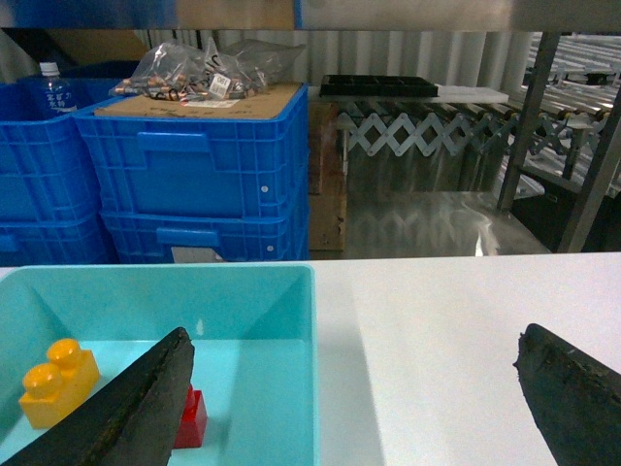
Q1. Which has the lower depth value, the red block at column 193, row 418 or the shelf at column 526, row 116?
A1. the red block

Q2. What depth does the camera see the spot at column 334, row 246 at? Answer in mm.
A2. 1146 mm

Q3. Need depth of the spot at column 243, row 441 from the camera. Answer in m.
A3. 0.346 m

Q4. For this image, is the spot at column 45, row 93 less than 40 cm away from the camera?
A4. no

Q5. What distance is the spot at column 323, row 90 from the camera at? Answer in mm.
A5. 1553 mm

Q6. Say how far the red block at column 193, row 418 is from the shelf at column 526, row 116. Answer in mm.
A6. 1315 mm

